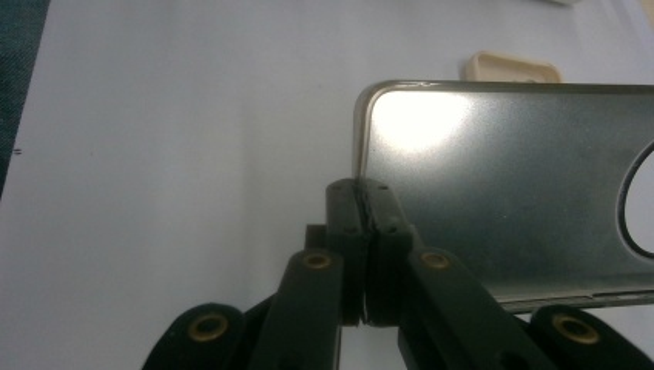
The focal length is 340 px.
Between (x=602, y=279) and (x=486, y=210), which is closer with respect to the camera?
(x=486, y=210)

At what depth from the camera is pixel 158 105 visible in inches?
6.73

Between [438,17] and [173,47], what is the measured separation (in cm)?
18.9

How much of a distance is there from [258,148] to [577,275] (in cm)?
15.0

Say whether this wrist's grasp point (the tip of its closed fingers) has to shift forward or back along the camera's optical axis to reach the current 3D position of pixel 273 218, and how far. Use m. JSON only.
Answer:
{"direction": "forward", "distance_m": 0.056}

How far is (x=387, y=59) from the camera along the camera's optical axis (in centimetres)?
22.4

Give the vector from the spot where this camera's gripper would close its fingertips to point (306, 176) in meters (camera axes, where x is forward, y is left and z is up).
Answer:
(0.068, 0.020, 0.011)

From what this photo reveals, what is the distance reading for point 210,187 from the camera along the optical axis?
0.17 m

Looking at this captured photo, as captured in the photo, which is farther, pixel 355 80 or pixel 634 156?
pixel 355 80

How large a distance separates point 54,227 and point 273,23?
0.16 metres

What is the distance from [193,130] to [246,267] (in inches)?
2.95

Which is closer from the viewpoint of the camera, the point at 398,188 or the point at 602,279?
the point at 398,188

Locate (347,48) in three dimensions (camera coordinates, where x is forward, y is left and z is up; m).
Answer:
(0.217, -0.014, 0.089)

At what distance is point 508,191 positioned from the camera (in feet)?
0.34

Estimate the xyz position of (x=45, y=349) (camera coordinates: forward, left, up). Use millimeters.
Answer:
(129, 108, -64)

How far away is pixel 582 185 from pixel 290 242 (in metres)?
0.12

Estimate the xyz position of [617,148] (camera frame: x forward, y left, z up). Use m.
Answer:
(0.103, -0.091, 0.011)

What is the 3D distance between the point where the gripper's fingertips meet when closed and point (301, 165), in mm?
75

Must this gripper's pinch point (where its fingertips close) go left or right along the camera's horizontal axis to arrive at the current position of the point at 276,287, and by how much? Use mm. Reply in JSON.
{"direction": "left", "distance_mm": 32}

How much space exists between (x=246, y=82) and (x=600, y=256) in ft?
0.59

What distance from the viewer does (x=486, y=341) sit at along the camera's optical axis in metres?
0.05

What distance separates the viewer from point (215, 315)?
0.184ft

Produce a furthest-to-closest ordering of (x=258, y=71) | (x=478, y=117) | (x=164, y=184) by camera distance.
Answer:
(x=258, y=71) > (x=164, y=184) > (x=478, y=117)

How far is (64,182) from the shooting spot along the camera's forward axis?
0.487 feet

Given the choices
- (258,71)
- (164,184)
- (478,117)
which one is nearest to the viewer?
(478,117)

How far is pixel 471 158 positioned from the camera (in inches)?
3.82

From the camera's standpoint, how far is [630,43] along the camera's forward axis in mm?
313
